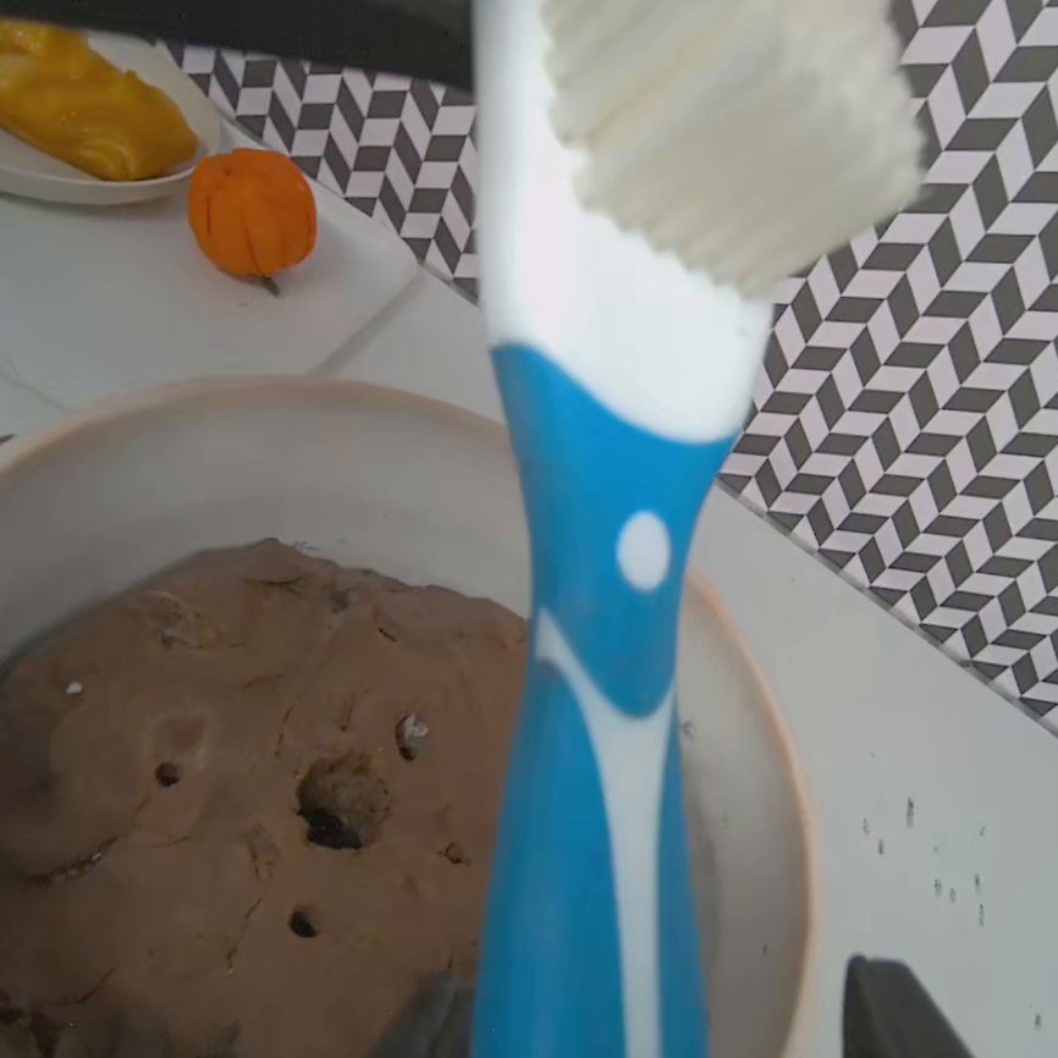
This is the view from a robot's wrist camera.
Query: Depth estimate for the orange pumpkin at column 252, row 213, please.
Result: 0.459 metres
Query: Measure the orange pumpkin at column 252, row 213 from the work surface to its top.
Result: 0.065 metres
